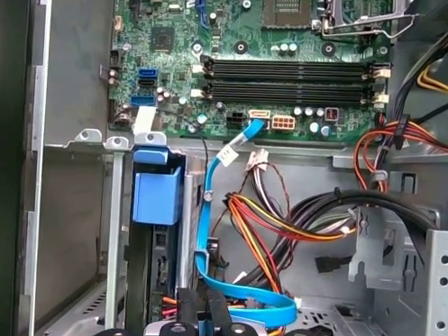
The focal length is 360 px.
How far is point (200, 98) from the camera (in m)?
0.322
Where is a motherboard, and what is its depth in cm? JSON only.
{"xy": [230, 38], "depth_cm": 32.0}
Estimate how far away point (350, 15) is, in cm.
30.3
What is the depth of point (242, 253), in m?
0.332
